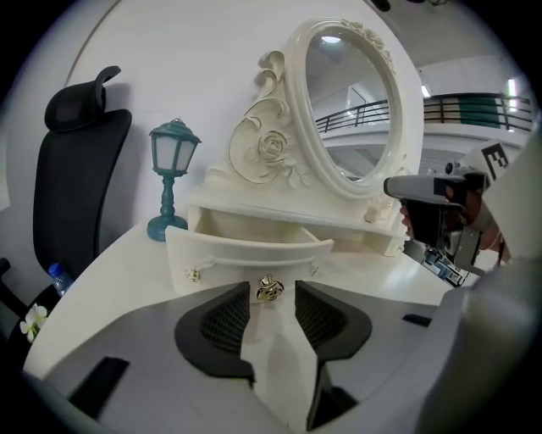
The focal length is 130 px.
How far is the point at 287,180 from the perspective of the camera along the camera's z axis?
0.928 ft

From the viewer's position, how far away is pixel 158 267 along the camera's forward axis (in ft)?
0.412

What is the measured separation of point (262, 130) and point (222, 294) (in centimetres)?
27.2

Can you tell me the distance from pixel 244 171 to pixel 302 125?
0.159m

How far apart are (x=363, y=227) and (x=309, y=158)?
0.657ft

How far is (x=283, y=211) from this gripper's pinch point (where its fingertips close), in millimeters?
78

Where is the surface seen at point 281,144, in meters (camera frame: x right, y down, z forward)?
(0.021, -0.142, 0.231)

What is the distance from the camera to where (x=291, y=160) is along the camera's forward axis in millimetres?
269

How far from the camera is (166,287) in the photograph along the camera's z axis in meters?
0.106

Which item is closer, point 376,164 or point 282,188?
point 282,188

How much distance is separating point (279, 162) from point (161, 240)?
263 millimetres

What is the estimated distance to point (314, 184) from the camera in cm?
30.7

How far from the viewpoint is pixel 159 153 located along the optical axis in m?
0.130

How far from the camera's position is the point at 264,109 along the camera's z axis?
0.212m

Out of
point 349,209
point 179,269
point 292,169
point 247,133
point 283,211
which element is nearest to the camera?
point 179,269

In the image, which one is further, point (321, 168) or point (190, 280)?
point (321, 168)

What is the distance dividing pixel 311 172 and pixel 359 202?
215 millimetres

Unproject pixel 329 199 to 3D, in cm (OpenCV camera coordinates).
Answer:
(16.2, -4.8, 33.7)

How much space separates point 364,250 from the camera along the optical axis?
1.157 feet

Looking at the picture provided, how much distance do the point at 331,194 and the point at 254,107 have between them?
28.2 cm

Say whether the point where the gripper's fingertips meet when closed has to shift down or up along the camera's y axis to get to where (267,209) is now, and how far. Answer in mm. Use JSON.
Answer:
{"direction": "up", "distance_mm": 62}

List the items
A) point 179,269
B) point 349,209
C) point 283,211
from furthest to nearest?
point 349,209 → point 283,211 → point 179,269

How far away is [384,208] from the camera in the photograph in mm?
429

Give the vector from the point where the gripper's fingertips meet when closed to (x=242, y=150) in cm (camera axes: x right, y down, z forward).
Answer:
(-6.3, -18.3, 11.9)

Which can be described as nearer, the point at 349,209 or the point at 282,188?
the point at 282,188

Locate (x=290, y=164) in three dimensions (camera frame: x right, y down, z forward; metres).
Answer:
(0.044, -0.118, 0.271)

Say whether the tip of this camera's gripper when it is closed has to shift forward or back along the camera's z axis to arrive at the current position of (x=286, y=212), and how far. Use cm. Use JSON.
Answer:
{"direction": "forward", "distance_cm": 5.1}
